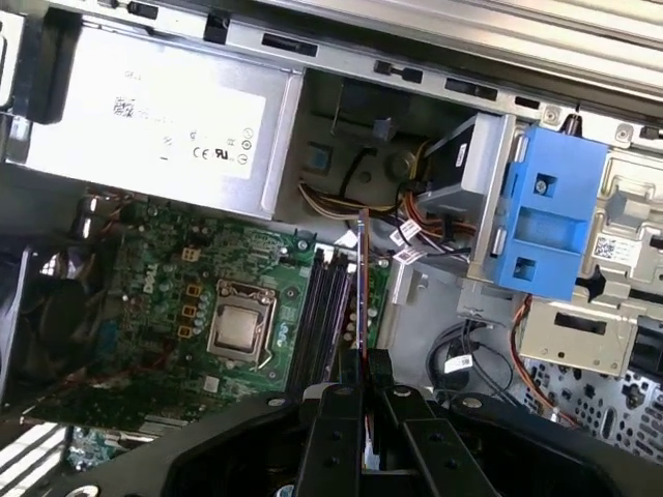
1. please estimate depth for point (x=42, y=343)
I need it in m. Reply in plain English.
Along the camera's viewing axis, point (x=42, y=343) is 0.242 meters out.
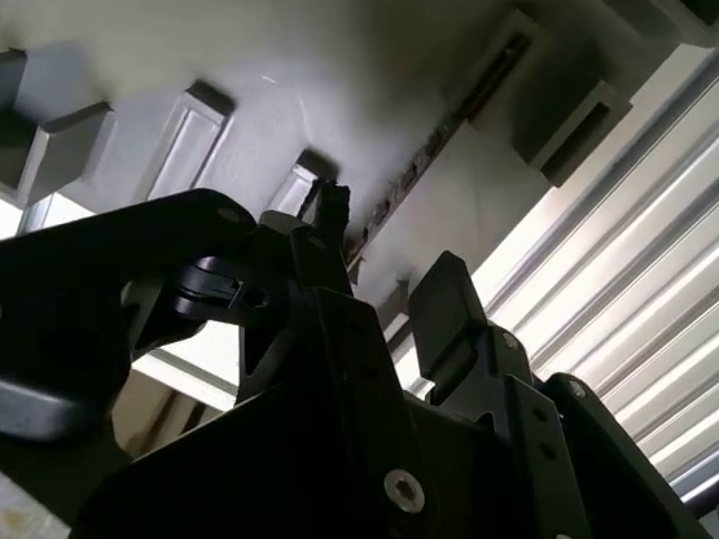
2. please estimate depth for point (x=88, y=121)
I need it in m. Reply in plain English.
Along the camera's viewing axis, point (x=88, y=121) is 0.186 meters out.
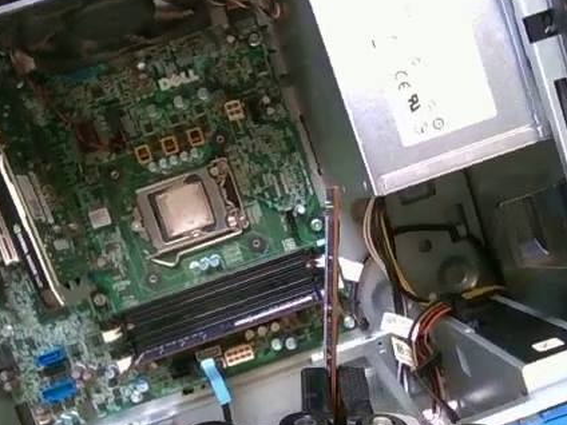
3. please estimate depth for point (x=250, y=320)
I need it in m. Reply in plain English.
Along the camera's viewing axis, point (x=250, y=320) is 0.342 meters out.
